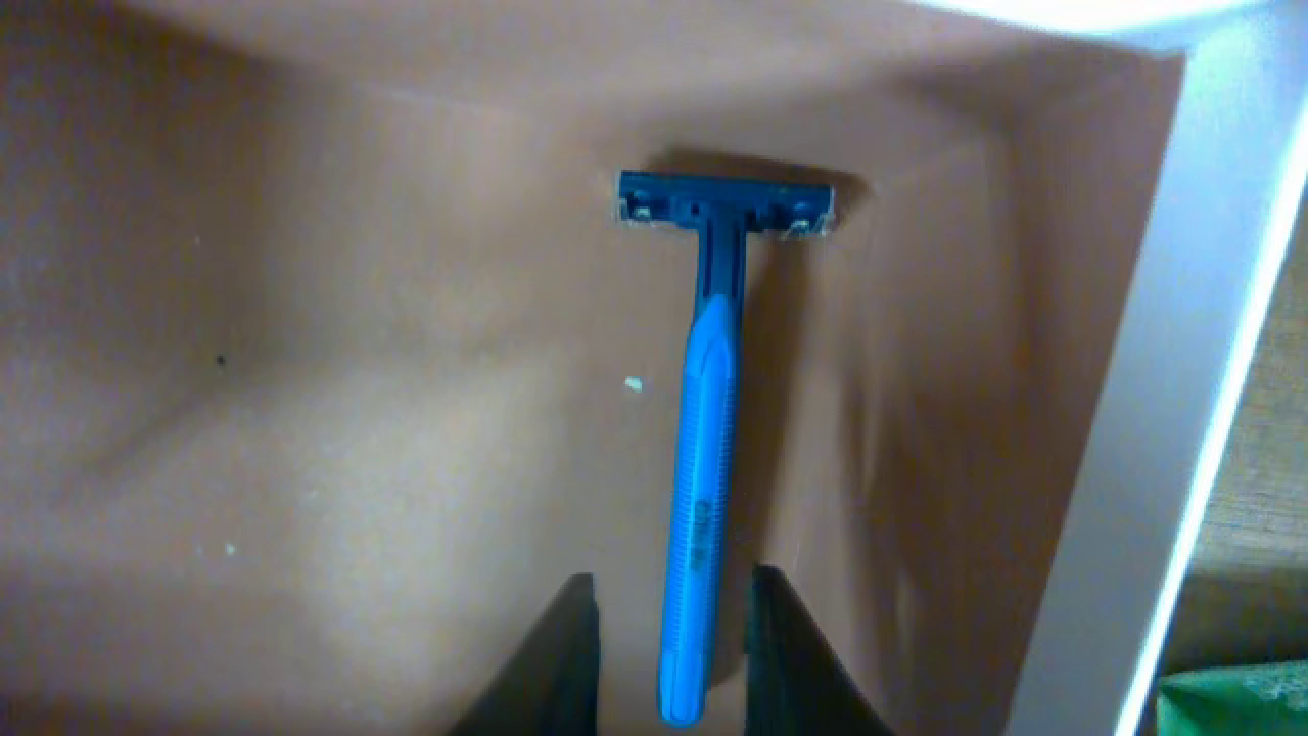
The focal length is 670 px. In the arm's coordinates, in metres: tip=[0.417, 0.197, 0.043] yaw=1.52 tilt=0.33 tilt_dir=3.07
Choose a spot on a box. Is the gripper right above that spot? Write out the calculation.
Box: at (342, 309)
Where the gripper would land: (647, 503)
Gap right in the picture ≈ -0.065 m
Gap up in the picture ≈ 0.043 m
Picture right, in the arm's axes = (cos(yaw), sin(yaw)) = (cos(1.52), sin(1.52)) = (0.051, 0.999)
Picture up, in the arm's axes = (-sin(yaw), cos(yaw)) = (-0.999, 0.051)
Move = gap right · picture right + gap up · picture up = -0.065 · (0.051, 0.999) + 0.043 · (-0.999, 0.051) = (-0.046, -0.063) m
New position = tip + move = (0.417, 0.197) + (-0.046, -0.063) = (0.371, 0.134) m
Distance to move = √((-0.046)² + (-0.063)²) = 0.078 m
Lined up (within 0.02 m)? 0.078 ≥ 0.02, so no
